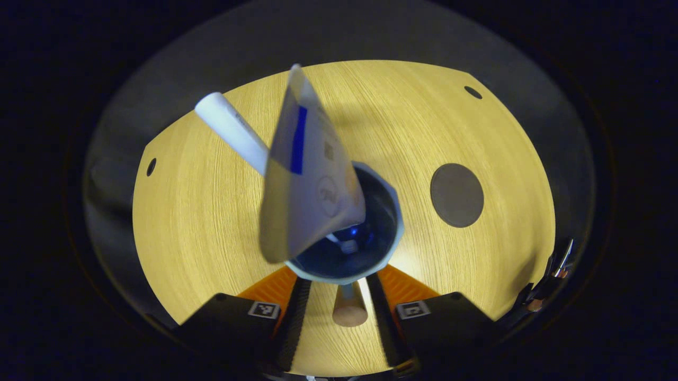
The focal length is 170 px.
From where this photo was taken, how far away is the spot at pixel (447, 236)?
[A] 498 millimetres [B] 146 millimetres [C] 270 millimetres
C
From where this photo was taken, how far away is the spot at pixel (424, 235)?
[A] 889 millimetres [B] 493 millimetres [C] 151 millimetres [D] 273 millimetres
D
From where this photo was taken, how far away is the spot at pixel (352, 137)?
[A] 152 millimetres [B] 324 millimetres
B
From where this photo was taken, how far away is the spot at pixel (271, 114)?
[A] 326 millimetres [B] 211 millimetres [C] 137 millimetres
A
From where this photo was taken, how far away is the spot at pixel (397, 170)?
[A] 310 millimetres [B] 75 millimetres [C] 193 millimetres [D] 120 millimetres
A
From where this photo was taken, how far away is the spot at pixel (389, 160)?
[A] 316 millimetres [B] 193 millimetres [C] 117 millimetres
A
